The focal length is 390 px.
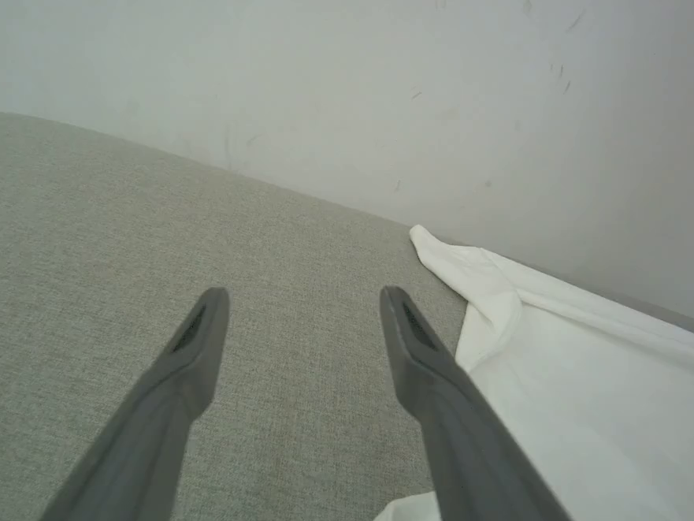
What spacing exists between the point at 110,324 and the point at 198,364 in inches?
6.56

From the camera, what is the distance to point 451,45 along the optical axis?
47.2cm

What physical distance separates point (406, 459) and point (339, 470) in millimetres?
39

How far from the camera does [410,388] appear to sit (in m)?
0.082

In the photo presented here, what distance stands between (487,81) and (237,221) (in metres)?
0.377

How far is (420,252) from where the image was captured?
15.01 inches

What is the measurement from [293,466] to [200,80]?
1.631 ft

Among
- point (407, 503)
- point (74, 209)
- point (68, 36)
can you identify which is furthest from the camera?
point (68, 36)

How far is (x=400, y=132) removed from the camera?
539mm

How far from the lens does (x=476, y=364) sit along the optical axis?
0.276 metres

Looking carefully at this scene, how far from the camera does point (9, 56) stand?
18.86 inches

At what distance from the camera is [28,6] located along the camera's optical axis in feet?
1.453

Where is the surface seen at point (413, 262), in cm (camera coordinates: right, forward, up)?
(6.2, 37.2, -0.2)

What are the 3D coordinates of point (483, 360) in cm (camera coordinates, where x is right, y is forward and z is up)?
(9.5, 28.2, -7.0)

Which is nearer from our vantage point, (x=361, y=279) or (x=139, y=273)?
(x=139, y=273)

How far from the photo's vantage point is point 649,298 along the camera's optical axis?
0.706 m

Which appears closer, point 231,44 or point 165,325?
point 165,325

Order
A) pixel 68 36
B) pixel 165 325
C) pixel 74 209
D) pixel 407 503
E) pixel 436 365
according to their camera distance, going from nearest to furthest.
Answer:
pixel 436 365, pixel 407 503, pixel 165 325, pixel 74 209, pixel 68 36

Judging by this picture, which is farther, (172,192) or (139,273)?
(172,192)

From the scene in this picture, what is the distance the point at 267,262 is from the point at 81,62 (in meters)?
0.450

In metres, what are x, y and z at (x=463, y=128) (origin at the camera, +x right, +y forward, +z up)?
(0.160, 0.535, 0.181)

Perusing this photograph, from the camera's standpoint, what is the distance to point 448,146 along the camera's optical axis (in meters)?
0.551

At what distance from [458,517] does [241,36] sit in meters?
0.542
